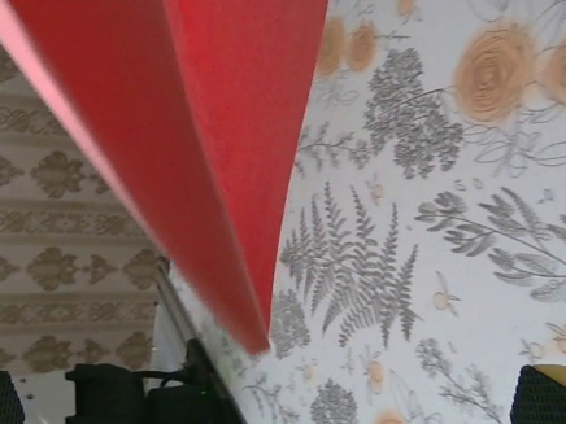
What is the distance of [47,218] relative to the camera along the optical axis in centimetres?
70.2

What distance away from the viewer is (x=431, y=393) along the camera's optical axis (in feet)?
0.81

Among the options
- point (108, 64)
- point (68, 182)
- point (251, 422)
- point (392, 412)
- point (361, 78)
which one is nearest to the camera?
point (108, 64)

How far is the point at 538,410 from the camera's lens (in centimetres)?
9.0

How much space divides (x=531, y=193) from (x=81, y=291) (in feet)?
2.28

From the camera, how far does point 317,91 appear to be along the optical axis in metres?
0.35

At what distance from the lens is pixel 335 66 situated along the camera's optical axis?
1.097 feet

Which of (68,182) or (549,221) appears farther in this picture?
(68,182)

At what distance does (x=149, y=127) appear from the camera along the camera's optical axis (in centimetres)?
6.4

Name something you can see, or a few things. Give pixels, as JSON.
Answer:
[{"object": "paper plane", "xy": [192, 57]}]

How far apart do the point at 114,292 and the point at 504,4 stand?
695 millimetres

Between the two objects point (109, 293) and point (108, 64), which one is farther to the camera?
point (109, 293)

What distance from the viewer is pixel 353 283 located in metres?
0.31

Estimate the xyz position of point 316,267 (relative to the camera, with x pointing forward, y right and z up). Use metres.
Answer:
(0.349, 0.022, -0.038)

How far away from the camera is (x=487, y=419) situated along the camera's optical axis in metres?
0.22

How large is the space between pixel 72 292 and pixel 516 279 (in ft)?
2.25

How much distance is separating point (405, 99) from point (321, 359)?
0.18m

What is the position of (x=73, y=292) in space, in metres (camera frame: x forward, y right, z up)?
(0.748, -0.314, -0.120)
